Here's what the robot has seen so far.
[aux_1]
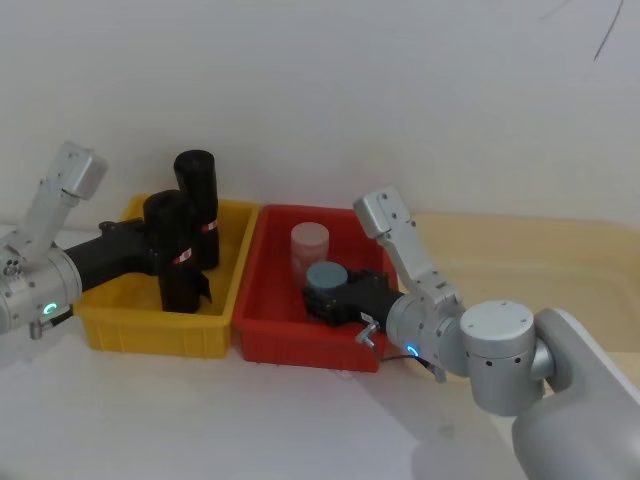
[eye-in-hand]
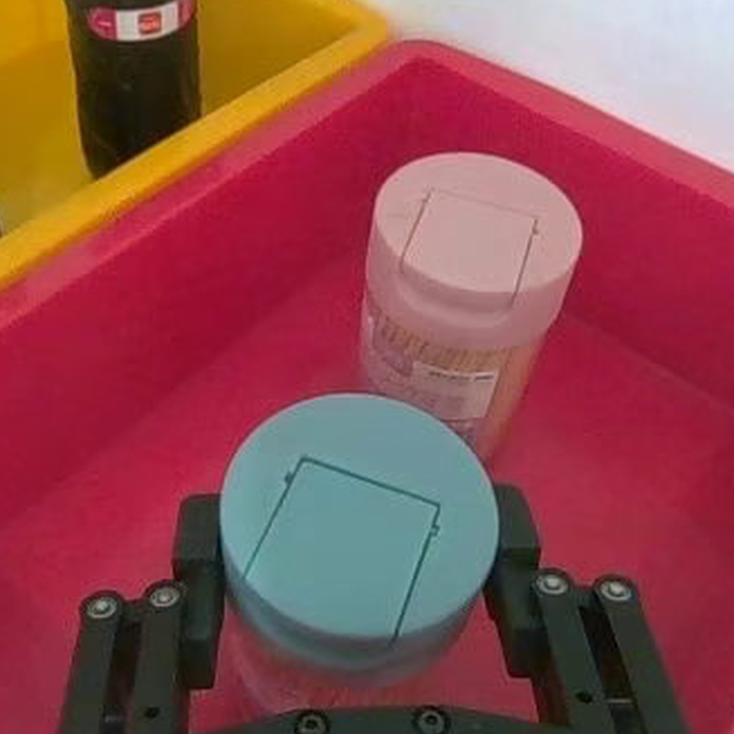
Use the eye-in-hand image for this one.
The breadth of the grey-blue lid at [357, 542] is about 4.7 centimeters.
